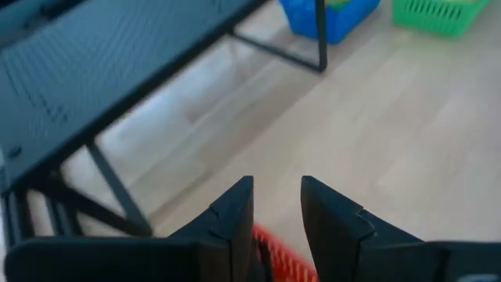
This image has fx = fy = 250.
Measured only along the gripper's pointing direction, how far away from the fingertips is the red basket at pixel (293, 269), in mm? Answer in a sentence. The red basket at pixel (293, 269) lies ahead of the gripper tips, along the gripper axis, by 54 millimeters.
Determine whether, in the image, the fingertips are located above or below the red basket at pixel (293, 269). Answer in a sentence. In the image, the fingertips are above the red basket at pixel (293, 269).
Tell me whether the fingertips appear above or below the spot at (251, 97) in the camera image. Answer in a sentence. In the camera image, the fingertips are below the spot at (251, 97).
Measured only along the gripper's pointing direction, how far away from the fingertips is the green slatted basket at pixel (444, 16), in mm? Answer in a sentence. The green slatted basket at pixel (444, 16) lies ahead of the gripper tips, along the gripper axis, by 263 millimeters.
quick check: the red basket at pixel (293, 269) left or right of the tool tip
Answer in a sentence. To grasp the red basket at pixel (293, 269), the jaws have to slide right.
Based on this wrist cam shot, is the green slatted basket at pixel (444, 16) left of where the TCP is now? No.
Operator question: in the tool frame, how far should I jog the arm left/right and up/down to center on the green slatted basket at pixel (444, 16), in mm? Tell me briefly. Move the gripper 235 millimeters right and 98 millimeters up.
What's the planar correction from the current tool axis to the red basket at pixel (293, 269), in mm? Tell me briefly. Shift 21 millimeters right and 103 millimeters down.
